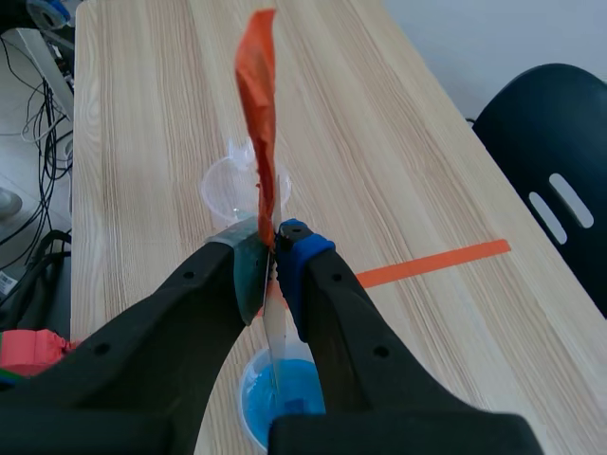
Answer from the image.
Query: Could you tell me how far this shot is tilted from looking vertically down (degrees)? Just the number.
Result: 30
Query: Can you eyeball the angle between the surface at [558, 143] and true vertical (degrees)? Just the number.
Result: 16
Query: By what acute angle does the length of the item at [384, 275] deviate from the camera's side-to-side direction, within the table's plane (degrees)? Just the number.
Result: 16
